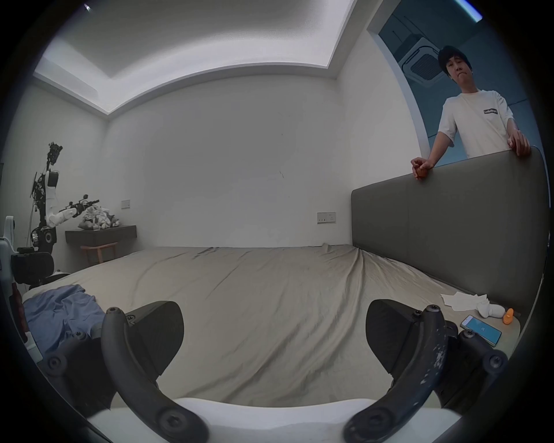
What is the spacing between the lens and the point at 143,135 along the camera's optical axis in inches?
51.57

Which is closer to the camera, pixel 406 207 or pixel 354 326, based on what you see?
pixel 354 326

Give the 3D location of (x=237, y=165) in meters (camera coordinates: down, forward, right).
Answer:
(-0.509, 1.383, -0.350)

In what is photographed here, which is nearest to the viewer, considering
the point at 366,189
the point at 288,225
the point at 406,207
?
the point at 406,207

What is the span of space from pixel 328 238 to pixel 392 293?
0.970 m

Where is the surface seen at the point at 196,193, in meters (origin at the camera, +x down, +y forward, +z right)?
(-0.261, 1.383, -0.742)

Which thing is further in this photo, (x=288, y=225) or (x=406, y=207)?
(x=288, y=225)

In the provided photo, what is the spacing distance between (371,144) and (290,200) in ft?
2.715

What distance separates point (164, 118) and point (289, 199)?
5.540 ft

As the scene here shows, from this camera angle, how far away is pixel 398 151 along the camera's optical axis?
0.766m

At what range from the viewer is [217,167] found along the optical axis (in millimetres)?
1377

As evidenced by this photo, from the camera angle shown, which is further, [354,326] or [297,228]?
[297,228]

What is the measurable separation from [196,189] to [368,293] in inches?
59.01

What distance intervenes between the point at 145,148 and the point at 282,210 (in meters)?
1.688

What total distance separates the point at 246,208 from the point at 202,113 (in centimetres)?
112.8

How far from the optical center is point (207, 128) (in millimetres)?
1348

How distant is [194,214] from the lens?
54.84 inches

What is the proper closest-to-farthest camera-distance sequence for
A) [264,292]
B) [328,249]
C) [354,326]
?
[354,326]
[264,292]
[328,249]

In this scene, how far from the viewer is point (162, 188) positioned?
53.73 inches

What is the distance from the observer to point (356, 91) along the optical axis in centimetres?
105.1

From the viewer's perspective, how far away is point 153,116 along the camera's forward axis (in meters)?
1.300

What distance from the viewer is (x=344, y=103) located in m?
1.316

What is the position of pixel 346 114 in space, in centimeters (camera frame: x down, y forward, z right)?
(-109.9, 134.5, 70.4)
